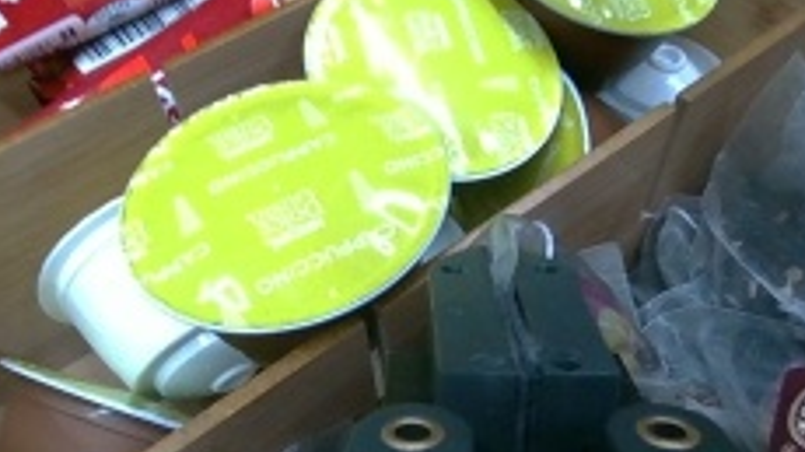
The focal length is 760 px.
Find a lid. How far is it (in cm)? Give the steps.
Location: (285, 201)
Edges: (124, 206), (442, 206)
Size in pixels = 442 − 124 = 318 px
Physical size ≈ 5.1 cm
Distance = focal length × physical size / size in pixels = 760 × 5.1 / 318 = 12.2 cm
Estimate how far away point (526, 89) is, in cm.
15.4
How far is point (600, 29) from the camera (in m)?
0.16
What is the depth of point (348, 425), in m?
0.11
